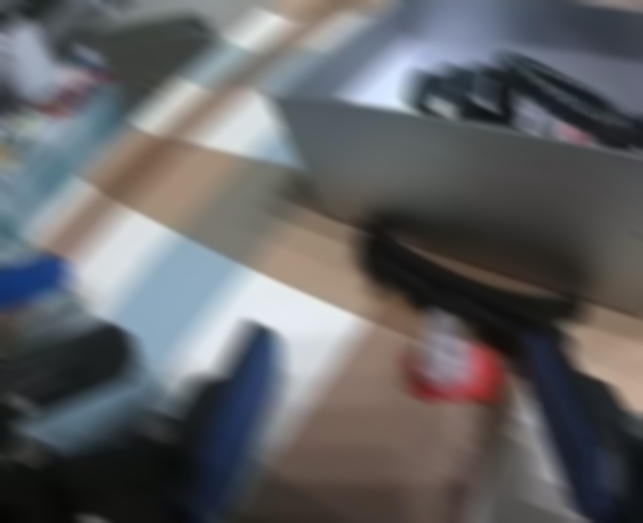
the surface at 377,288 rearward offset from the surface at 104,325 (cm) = 5.1
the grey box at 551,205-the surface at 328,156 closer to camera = grey box at 551,205
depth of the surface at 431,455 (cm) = 12.8
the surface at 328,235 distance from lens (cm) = 20.3
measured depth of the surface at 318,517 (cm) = 12.7
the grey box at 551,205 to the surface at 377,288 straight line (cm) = 7.4
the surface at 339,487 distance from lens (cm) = 13.2
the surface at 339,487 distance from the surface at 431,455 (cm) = 2.9
